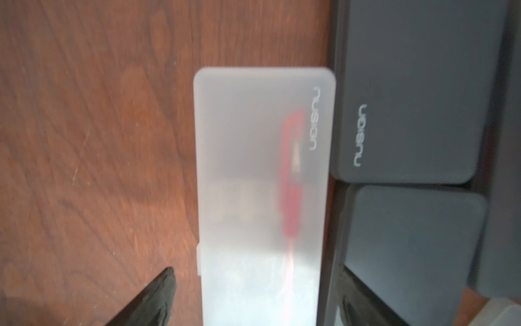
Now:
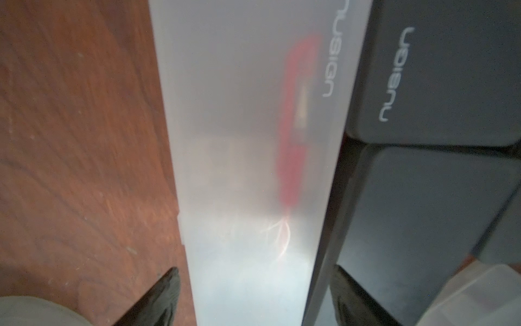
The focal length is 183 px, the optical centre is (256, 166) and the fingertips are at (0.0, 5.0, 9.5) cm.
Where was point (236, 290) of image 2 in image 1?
[246, 322]
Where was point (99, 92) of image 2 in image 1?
[145, 149]
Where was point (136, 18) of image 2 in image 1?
[179, 101]
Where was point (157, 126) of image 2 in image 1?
[185, 173]
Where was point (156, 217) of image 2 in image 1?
[175, 252]
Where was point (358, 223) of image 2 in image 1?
[355, 251]
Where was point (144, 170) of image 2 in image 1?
[170, 209]
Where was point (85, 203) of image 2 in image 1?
[117, 238]
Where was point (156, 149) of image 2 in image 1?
[182, 191]
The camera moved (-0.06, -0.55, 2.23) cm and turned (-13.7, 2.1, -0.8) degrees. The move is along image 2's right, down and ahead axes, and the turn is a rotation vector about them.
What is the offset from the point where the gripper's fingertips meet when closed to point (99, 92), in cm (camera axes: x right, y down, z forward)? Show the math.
Same point in image 1: (145, 149)
Lens distortion: small
Corrected for the turn = (145, 149) rotated by (13.7, -2.1, 0.8) degrees = (130, 100)
Disparity in x = 130 − 99 = 31 px
Pixels from centre = 130 − 256 = -126 px
Depth = (focal length × move right − pixels from centre × move ahead) / disparity = (183 × (-0.06) − (-126) × 2.23) / 31 = (-10.98 − (-280.98)) / 31 = 270 / 31 = 8.7 cm
Right of the camera ≈ -7.5 cm
Down from the camera ≈ -3.3 cm
Offset = (right, down, depth) − fingertips = (-7.5, -3.3, 8.7) − (0.0, 5.0, 9.5) = (-7.5, -8.3, -0.8) cm
Is that point where the fingertips would close? no
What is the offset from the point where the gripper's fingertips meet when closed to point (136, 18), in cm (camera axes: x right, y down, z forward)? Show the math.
Same point in image 1: (179, 101)
Lens distortion: small
Corrected for the turn = (179, 101) rotated by (13.7, -2.1, 0.8) degrees = (162, 43)
Disparity in x = 162 − 136 = 26 px
Pixels from centre = 162 − 256 = -94 px
Depth = (focal length × move right − pixels from centre × move ahead) / disparity = (183 × (-0.06) − (-94) × 2.23) / 26 = (-10.98 − (-209.62)) / 26 = 198.64 / 26 = 7.6 cm
Right of the camera ≈ -5.0 cm
Down from the camera ≈ -5.8 cm
Offset = (right, down, depth) − fingertips = (-5.0, -5.8, 7.6) − (0.0, 5.0, 9.5) = (-5.0, -10.8, -1.9) cm
Is that point where the fingertips would close? no
